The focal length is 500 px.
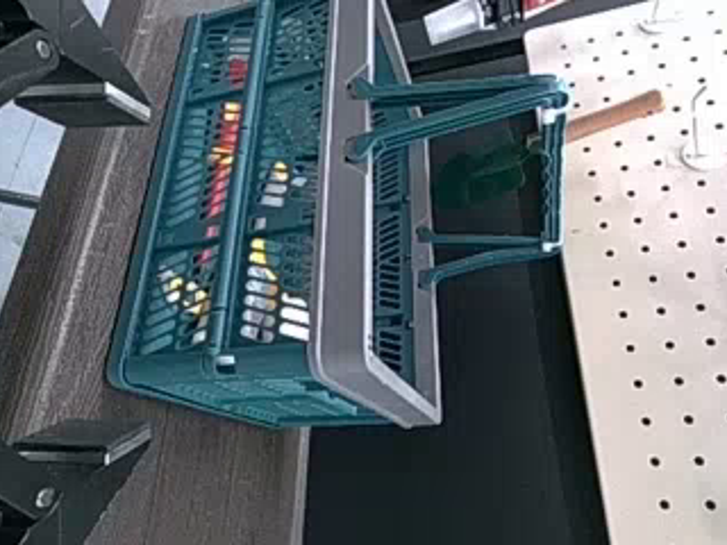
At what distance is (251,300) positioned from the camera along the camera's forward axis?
0.255 meters

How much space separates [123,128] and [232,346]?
0.160m

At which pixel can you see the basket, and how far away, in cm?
(339, 214), 24.3 cm

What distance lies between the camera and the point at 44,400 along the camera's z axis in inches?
9.28

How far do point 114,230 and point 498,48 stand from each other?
0.491m

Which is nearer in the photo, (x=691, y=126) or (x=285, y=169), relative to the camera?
(x=285, y=169)

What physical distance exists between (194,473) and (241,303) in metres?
0.140

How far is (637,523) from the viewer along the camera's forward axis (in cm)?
34.9

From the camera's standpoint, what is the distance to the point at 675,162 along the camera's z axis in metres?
0.448

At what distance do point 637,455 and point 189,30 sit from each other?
0.454 meters

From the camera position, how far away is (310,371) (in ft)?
0.757

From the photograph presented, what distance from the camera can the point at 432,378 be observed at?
0.370 metres

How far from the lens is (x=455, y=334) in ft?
1.497

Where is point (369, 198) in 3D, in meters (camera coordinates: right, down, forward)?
(0.003, -0.037, 0.245)

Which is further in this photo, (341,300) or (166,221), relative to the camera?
(166,221)

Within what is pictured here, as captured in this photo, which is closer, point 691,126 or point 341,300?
point 341,300

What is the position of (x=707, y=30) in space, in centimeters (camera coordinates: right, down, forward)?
(35.4, -24.9, 49.4)

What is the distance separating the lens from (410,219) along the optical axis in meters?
0.421
